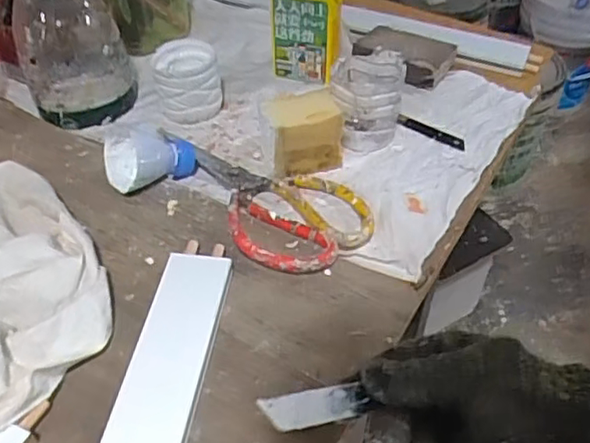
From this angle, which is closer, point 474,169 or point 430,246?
point 430,246

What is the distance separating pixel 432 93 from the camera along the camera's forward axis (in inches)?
24.80

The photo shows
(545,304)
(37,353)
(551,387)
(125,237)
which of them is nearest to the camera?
(551,387)

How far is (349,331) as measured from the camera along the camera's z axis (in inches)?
16.64

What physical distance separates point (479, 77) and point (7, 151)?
1.583 ft

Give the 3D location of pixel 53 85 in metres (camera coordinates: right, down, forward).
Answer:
(-0.218, -0.123, 0.552)

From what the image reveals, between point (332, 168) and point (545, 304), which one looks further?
point (545, 304)

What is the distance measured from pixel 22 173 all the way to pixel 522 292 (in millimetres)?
1292

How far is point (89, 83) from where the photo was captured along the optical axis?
1.859ft

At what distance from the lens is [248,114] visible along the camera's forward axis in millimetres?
597

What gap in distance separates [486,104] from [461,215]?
0.160 meters

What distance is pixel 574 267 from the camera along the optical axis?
1.537 metres

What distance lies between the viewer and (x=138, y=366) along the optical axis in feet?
1.313

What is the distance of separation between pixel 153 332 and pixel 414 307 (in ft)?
0.610

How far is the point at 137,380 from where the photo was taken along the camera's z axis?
394mm

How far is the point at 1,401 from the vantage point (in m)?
0.356

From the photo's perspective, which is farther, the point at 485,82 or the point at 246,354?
the point at 485,82

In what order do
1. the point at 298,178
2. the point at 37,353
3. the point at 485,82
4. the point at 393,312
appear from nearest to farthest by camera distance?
1. the point at 37,353
2. the point at 393,312
3. the point at 298,178
4. the point at 485,82

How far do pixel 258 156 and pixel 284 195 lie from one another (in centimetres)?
6.2

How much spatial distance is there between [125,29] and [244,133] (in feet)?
0.627

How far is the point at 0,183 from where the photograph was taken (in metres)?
0.494

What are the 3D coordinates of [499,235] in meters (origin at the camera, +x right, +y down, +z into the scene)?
(0.435, 0.029, 1.270)

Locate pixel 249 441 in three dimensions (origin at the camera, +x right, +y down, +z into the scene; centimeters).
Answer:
(-2.8, 13.3, 36.7)
